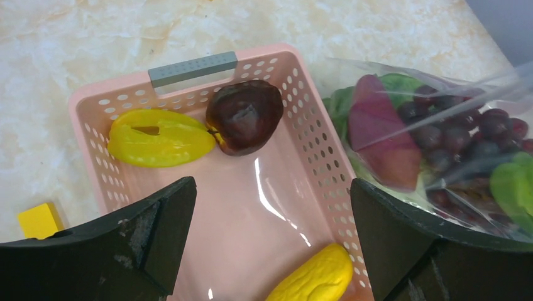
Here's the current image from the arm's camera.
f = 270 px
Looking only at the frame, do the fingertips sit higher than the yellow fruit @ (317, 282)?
Yep.

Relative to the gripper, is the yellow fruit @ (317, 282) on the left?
nope

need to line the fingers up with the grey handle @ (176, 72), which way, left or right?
Left, as far as I can tell.

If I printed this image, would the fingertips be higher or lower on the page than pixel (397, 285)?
The fingertips are higher in the image.

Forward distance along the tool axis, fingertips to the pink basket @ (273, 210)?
That'd be 6.7 cm.

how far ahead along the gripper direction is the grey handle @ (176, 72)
Approximately 12.3 cm.

